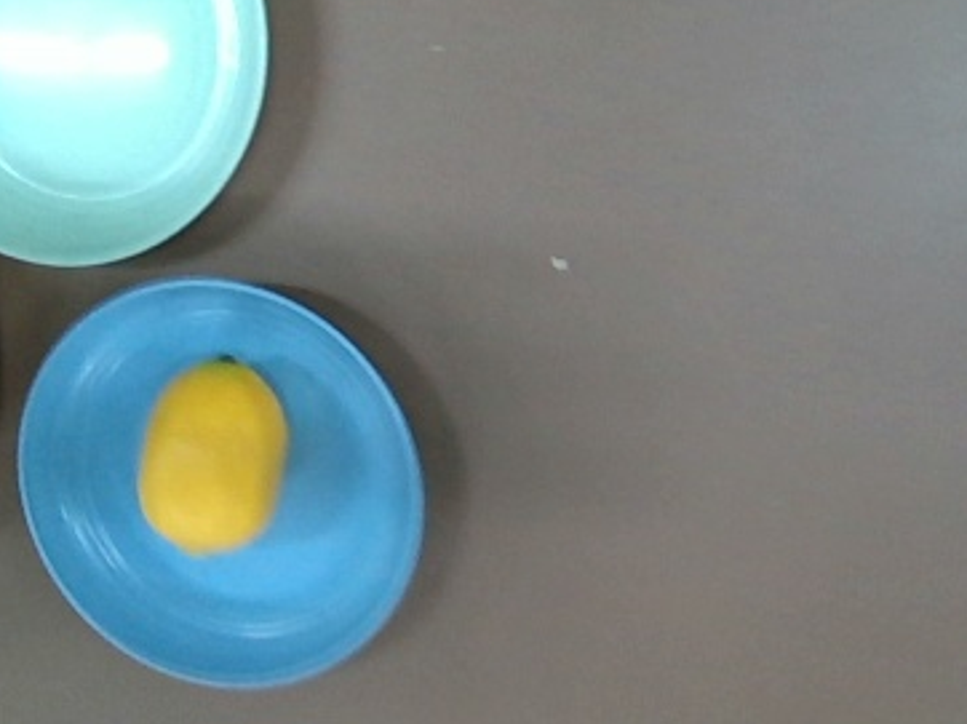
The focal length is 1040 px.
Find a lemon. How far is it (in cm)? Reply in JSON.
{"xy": [215, 452], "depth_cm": 43.7}
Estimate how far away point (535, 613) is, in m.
0.497
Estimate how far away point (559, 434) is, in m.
0.476
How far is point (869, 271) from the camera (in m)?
0.441
